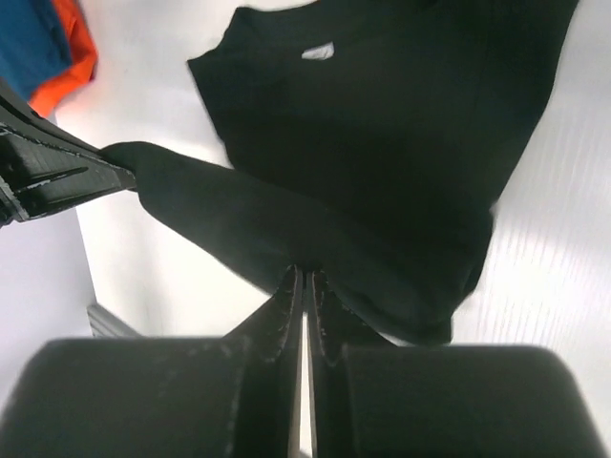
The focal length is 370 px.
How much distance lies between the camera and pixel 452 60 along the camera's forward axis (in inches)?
9.36

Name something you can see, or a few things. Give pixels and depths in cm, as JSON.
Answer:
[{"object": "shirt", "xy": [402, 162], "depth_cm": 27.6}]

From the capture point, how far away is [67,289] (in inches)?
30.33

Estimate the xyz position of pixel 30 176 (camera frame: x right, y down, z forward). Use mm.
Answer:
(-199, -33, 259)

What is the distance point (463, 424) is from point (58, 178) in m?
0.315

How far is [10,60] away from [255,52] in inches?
13.76

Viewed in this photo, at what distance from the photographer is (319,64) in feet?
0.988

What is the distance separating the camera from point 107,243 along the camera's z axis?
643 millimetres

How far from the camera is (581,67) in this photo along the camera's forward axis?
208 mm

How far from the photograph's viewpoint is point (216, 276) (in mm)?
473

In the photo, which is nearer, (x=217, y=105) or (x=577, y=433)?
(x=577, y=433)

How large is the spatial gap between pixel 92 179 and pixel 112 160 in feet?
0.068

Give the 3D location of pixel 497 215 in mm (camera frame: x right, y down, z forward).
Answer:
(132, -6, 256)

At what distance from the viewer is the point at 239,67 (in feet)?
1.152

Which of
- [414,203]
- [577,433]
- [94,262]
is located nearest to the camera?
[577,433]

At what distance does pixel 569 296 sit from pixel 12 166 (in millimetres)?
390

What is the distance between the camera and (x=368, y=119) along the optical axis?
286 mm

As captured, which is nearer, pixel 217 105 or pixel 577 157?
pixel 577 157
